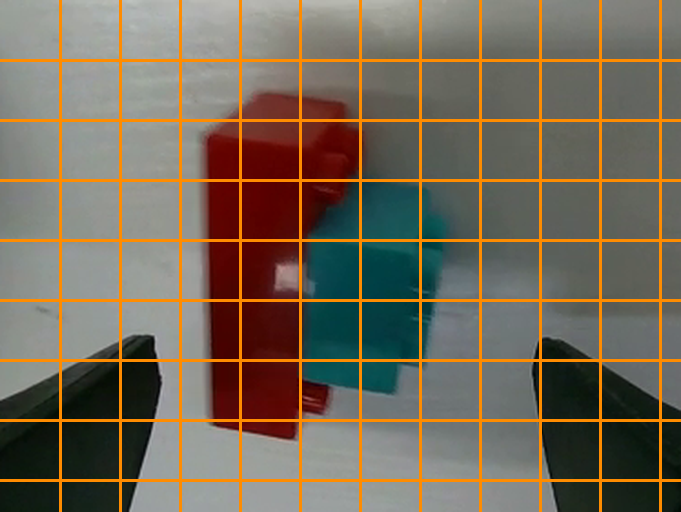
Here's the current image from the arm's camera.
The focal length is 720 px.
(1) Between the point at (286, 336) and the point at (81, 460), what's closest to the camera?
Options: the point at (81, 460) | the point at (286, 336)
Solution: the point at (81, 460)
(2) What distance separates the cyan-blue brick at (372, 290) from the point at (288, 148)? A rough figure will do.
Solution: 3cm
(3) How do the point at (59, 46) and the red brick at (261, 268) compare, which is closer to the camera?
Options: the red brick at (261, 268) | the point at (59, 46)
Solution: the red brick at (261, 268)
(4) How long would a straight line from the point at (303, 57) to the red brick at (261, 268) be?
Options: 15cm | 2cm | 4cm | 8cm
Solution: 4cm
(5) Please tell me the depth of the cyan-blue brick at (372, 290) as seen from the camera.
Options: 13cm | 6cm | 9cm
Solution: 13cm
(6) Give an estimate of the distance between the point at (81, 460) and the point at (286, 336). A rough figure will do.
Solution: 4cm
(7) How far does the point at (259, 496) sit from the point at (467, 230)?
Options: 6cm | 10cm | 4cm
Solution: 10cm
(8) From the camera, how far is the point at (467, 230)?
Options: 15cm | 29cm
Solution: 15cm
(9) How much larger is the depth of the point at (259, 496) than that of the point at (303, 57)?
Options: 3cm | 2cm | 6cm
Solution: 6cm
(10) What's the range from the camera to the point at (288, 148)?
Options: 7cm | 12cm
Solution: 12cm
